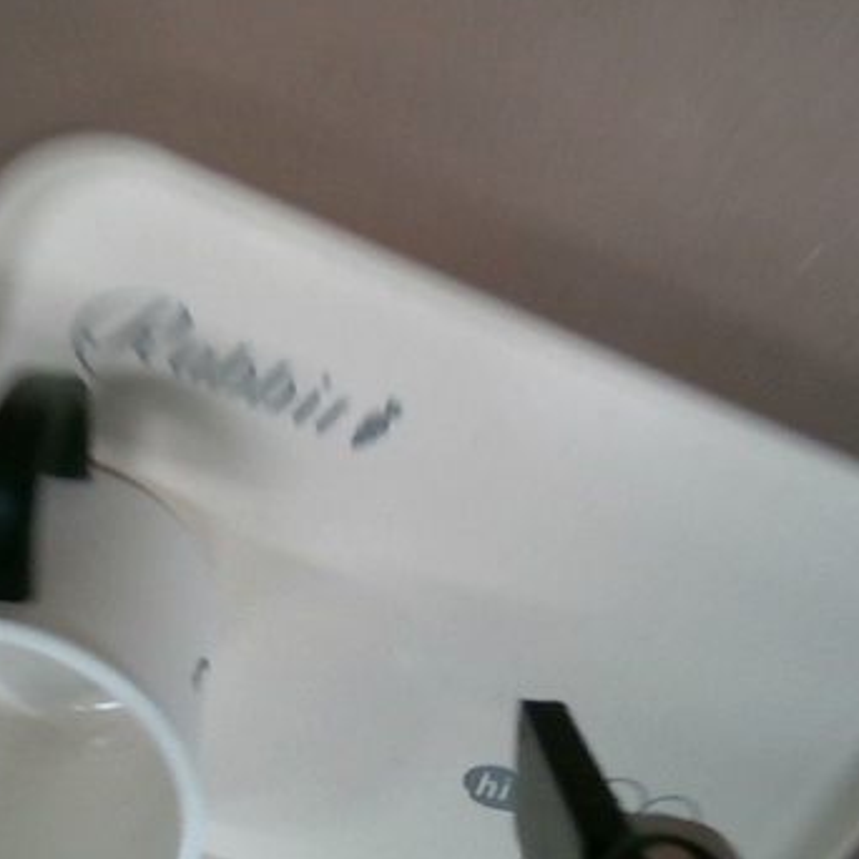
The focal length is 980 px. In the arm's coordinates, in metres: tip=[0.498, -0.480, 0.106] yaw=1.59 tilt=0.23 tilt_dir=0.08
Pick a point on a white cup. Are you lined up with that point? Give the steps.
White cup: pixel (119, 581)
Where the gripper would land: (259, 497)
Gap right in the picture: about -0.029 m
Gap up in the picture: about 0.004 m
Picture right, in the arm's axes = (cos(yaw), sin(yaw)) = (cos(1.59), sin(1.59)) = (-0.019, 1.000)
Picture up, in the arm's axes = (-sin(yaw), cos(yaw)) = (-1.000, -0.019)
Move = gap right * picture right + gap up * picture up = -0.029 * (-0.019, 1.000) + 0.004 * (-1.000, -0.019) = (-0.003, -0.029) m
Goal = tip + move = (0.498, -0.480) + (-0.003, -0.029) = (0.495, -0.509) m
Distance to move = sqrt((-0.003)^2 + (-0.029)^2) = 0.029 m
Lined up (within 0.02 m)? 0.029 >= 0.02, so no
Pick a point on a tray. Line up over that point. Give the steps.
Tray: pixel (624, 531)
Where the gripper would land: (259, 497)
Gap right in the picture: about 0.101 m
Gap up in the picture: about -0.012 m
Picture right, in the arm's axes = (cos(yaw), sin(yaw)) = (cos(1.59), sin(1.59)) = (-0.019, 1.000)
Picture up, in the arm's axes = (-sin(yaw), cos(yaw)) = (-1.000, -0.019)
Move = gap right * picture right + gap up * picture up = 0.101 * (-0.019, 1.000) + (-0.012) * (-1.000, -0.019) = (0.010, 0.101) m
Goal = tip + move = (0.498, -0.480) + (0.010, 0.101) = (0.508, -0.379) m
Distance to move = sqrt(0.010^2 + 0.101^2) = 0.101 m
Lined up already (within 0.02 m)? 0.101 >= 0.02, so no
